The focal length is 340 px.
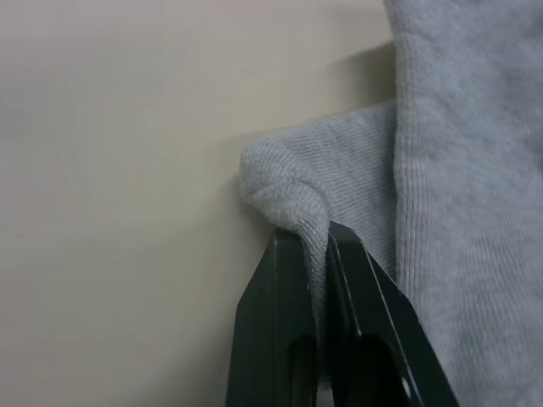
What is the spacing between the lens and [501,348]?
0.080 meters

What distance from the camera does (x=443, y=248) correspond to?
0.087 metres

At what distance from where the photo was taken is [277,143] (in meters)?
0.095

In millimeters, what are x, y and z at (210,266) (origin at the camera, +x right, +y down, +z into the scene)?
(-16, 17, 90)

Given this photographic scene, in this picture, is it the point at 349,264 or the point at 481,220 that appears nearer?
the point at 349,264

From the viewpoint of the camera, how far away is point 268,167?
0.089m

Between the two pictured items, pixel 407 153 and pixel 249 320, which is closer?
pixel 249 320

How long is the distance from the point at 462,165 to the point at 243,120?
68 millimetres

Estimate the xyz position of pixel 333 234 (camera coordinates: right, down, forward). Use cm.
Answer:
(1.4, 0.7, 7.6)

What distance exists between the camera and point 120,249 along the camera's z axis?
0.284 feet

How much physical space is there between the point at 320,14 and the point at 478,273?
9.8 centimetres

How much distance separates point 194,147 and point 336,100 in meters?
0.048

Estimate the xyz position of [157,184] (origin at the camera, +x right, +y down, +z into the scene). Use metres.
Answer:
(-0.032, -0.005, 0.092)

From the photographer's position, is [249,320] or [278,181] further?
[278,181]

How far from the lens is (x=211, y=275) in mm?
89

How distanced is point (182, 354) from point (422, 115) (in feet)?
0.306

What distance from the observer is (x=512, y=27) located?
127 mm

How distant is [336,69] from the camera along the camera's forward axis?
0.366 feet

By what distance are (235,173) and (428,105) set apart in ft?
0.202

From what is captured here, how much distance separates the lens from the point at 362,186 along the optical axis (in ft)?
0.316

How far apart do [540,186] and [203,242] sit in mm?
113
